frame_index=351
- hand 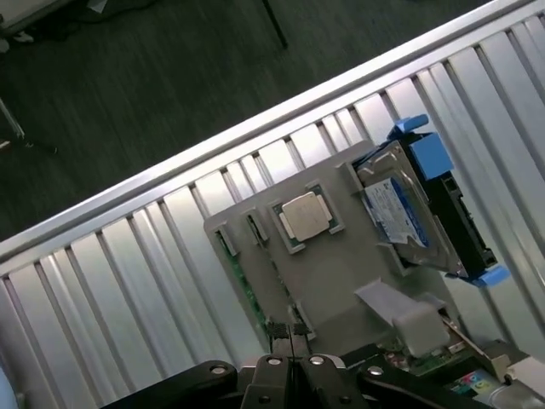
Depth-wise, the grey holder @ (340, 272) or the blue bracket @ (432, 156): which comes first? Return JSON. {"value": "blue bracket"}
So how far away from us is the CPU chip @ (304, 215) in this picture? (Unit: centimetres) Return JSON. {"value_cm": 35.3}
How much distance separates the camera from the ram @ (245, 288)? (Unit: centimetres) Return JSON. {"value_cm": 34.3}
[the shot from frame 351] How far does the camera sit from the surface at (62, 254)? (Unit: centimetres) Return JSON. {"value_cm": 37.5}
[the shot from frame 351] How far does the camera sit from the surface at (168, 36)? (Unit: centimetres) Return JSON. {"value_cm": 126.1}
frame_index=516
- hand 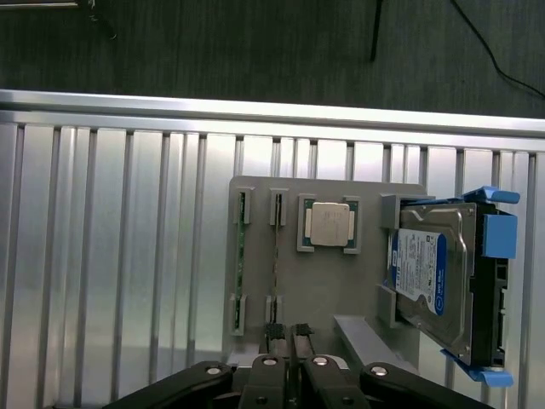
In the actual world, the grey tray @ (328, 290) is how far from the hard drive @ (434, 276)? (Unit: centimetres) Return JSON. {"value_cm": 12.5}
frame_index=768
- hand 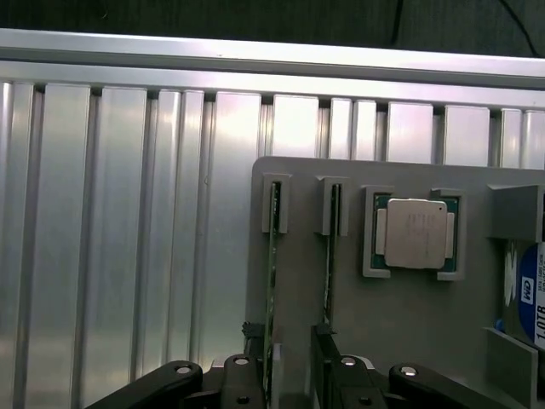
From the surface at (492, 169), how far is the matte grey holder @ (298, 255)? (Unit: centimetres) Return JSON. {"value_cm": 14.4}
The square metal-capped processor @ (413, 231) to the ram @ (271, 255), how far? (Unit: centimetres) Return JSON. {"value_cm": 9.0}
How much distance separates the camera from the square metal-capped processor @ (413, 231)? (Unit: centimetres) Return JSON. {"value_cm": 20.9}
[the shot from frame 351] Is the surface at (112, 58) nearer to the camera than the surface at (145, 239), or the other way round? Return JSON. {"value": "surface at (145, 239)"}
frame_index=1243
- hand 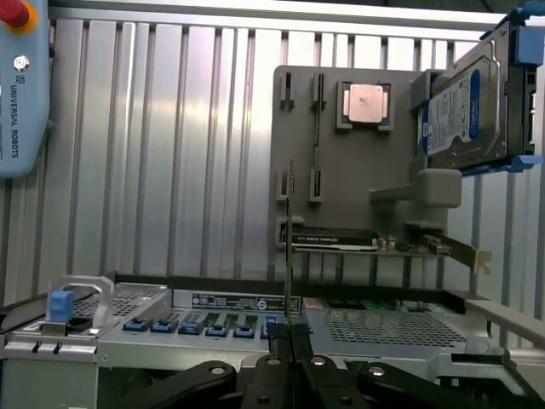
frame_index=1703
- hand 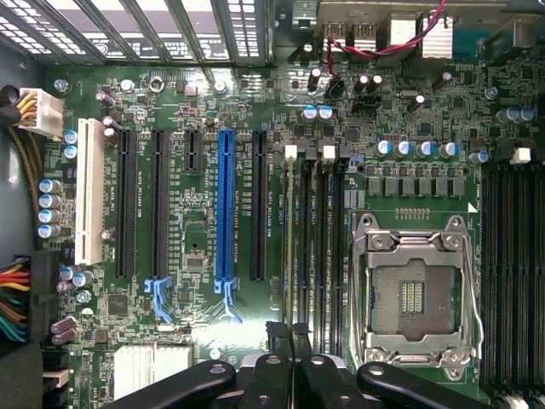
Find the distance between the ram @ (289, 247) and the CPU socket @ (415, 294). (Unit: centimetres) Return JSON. {"value_cm": 8.3}
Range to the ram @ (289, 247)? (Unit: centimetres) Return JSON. {"value_cm": 20.6}
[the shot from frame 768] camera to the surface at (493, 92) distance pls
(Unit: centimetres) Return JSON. {"value_cm": 23.2}
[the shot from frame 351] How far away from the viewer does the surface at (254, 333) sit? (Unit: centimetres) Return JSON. {"value_cm": 36.5}
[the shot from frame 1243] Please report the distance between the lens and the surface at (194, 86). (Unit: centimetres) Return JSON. {"value_cm": 39.5}
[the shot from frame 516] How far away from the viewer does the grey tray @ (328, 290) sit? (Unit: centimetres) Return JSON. {"value_cm": 35.0}
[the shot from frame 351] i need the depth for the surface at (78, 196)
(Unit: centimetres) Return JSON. {"value_cm": 121.6}
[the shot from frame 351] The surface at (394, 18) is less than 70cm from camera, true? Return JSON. {"value": false}
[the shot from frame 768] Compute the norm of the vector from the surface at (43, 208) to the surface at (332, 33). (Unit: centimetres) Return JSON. {"value_cm": 109.1}
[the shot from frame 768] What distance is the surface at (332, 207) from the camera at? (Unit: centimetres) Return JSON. {"value_cm": 20.1}
